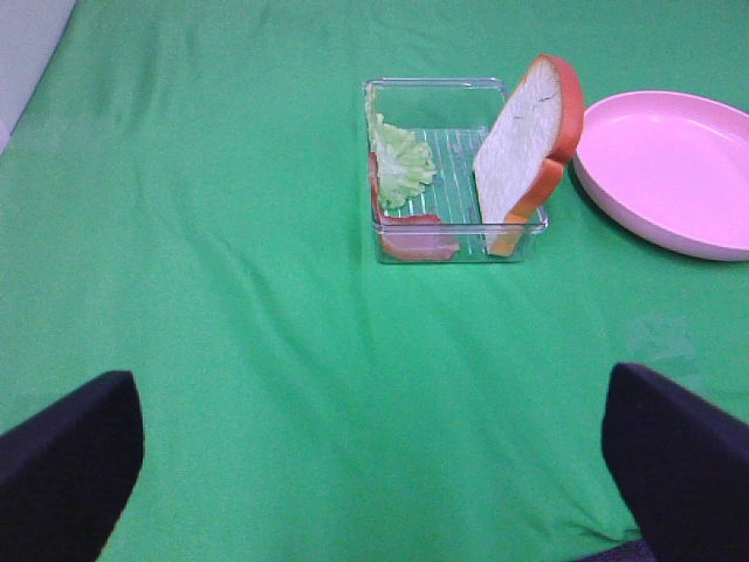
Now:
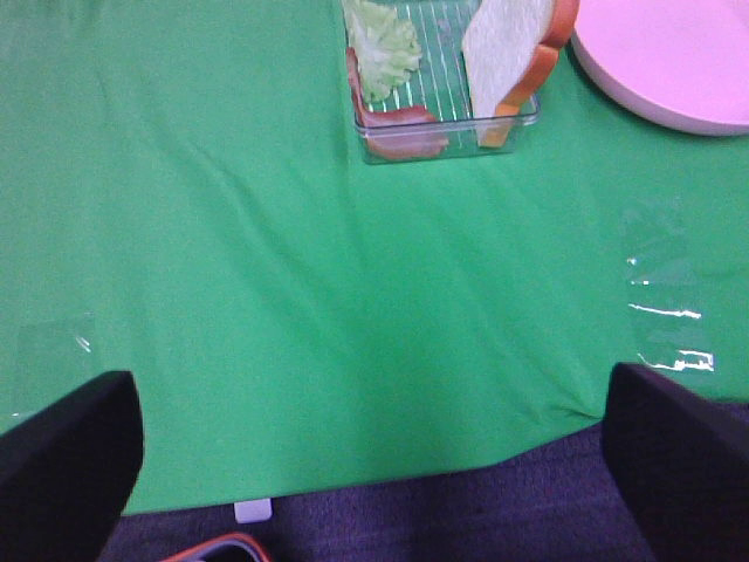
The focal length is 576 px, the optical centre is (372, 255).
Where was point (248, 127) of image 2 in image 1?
[269, 222]
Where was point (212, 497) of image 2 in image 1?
out of view
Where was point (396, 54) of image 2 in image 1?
[412, 169]
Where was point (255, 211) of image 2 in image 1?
[268, 299]
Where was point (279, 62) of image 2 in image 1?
[303, 169]
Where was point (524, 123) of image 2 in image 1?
[532, 232]
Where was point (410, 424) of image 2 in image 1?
[411, 530]
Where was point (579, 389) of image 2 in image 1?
[592, 504]
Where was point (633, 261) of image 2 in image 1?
hidden
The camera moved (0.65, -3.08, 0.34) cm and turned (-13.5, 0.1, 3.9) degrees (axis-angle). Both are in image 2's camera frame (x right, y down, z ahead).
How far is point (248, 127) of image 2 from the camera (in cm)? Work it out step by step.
Same point in image 1: (269, 222)
Lens distortion: small
Corrected for the turn = (269, 222) rotated by (13.5, -0.1, -3.9) degrees = (257, 89)
Disparity in y = 89 − 127 = -38 px
Pixels from centre = 89 − 255 = -166 px
Depth = (focal length × move down − pixels from centre × move ahead) ÷ disparity = (576 × (-3.08) − (-166) × 0.34) ÷ (-38) = (-1774.08 − (-56.44)) ÷ (-38) = -1717.64 ÷ (-38) = 45.2 cm
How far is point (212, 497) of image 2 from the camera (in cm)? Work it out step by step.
Same point in image 1: out of view, so can't triangulate
Depth ≈ 34.5 cm
